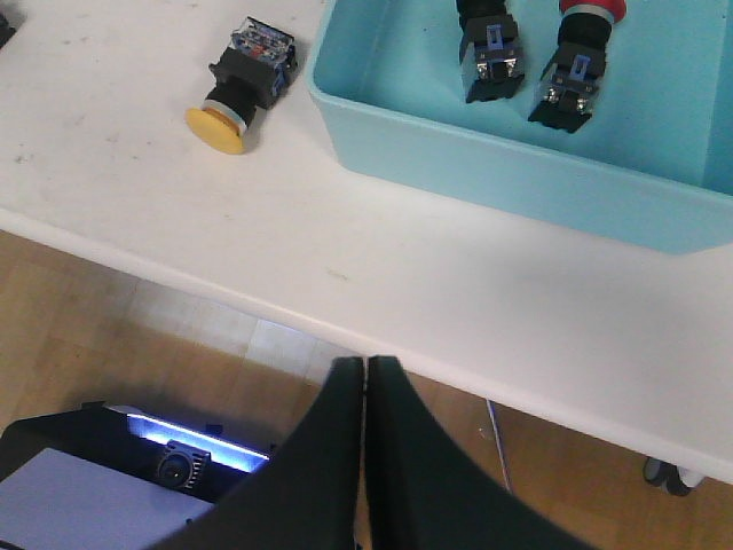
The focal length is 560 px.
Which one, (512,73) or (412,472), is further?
(512,73)

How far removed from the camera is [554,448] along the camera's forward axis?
110.0cm

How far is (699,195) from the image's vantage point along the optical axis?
0.242 m

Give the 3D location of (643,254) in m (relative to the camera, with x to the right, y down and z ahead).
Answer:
(0.164, -0.005, 0.339)

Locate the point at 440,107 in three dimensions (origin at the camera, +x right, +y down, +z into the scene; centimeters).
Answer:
(4.4, -10.0, 36.0)

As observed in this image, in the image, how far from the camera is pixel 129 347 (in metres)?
1.125

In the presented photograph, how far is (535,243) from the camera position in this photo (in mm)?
342

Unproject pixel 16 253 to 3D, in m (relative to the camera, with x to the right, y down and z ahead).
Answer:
(-0.730, -0.020, 1.166)

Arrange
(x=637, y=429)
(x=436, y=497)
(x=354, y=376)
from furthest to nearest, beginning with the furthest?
(x=637, y=429) > (x=354, y=376) > (x=436, y=497)

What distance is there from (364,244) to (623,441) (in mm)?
184

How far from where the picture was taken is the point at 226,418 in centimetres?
111.0

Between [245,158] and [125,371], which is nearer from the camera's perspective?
[245,158]

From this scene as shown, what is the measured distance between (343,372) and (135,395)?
1.129m

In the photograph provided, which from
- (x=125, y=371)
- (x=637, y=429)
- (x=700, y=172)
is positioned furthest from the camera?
(x=125, y=371)

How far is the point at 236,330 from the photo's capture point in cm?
113.7

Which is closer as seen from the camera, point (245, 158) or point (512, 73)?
point (512, 73)

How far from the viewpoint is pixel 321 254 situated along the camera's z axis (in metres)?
0.342

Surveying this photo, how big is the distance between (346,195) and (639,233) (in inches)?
6.73

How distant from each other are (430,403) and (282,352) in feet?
1.024

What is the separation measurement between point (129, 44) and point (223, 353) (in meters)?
0.832

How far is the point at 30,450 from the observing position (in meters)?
0.859

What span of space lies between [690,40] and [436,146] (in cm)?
21.6

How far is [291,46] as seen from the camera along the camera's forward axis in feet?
1.154
